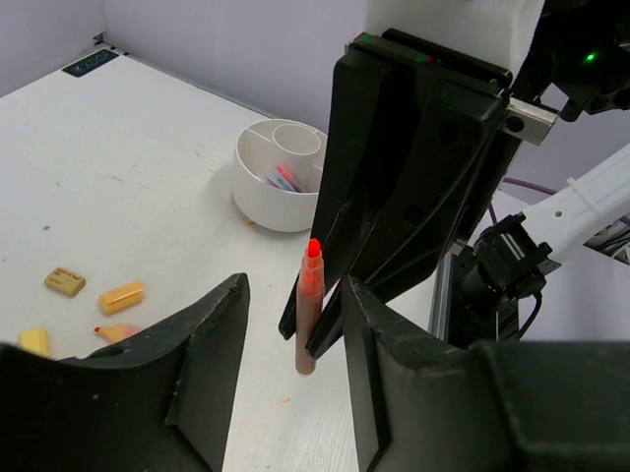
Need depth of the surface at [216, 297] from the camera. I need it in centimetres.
11.6 centimetres

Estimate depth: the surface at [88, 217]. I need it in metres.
0.479 metres

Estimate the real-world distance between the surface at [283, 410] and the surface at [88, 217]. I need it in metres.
0.331 metres

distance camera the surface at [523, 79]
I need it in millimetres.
172 millimetres

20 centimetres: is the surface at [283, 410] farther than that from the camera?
Yep

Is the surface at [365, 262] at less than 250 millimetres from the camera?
Yep

